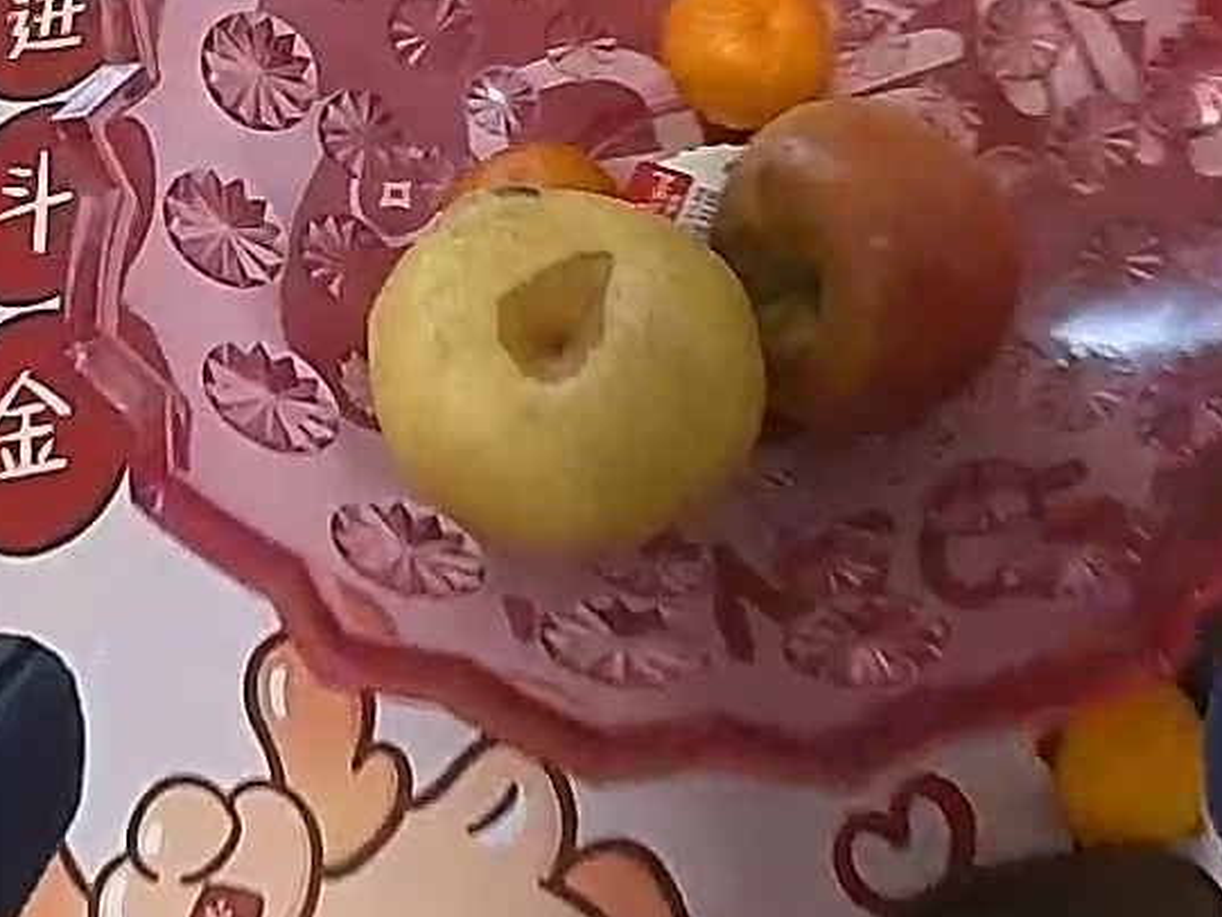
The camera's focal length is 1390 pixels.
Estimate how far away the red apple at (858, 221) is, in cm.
26.9
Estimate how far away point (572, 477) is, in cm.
23.5
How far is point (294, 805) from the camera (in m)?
0.26
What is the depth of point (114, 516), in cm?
29.8
